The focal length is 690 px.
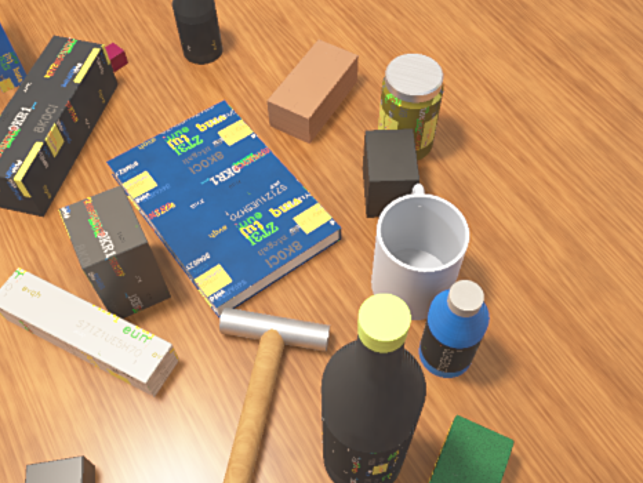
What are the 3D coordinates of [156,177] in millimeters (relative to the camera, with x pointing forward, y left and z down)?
(798, 189, -74)

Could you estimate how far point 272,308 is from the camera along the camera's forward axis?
28.97 inches

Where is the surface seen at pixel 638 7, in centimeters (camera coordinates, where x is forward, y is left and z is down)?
(98.4, -45.9, -33.9)

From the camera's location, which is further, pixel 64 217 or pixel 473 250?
pixel 473 250

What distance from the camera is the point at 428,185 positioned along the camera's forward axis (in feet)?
2.688

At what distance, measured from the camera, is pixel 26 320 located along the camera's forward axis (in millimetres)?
688

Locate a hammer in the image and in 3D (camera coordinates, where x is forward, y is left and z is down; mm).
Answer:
(253, 418), at (648, 64, 166)

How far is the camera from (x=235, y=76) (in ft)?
3.005

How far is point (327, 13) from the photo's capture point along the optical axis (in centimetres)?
98.1

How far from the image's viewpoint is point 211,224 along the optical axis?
0.764m

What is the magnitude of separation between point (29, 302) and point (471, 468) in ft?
1.492

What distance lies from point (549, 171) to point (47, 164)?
1.923 ft

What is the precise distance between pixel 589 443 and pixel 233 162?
0.485 metres

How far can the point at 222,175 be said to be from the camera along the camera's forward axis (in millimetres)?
798

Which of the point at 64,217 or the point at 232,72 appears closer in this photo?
the point at 64,217

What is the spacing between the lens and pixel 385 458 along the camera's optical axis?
0.527 m

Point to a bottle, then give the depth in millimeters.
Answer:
(196, 20), 865 millimeters

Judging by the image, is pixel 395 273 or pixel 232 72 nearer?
pixel 395 273

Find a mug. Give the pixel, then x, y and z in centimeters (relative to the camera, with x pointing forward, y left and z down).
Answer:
(418,244), at (75.9, -10.8, 0.4)

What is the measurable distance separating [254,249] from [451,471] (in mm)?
304
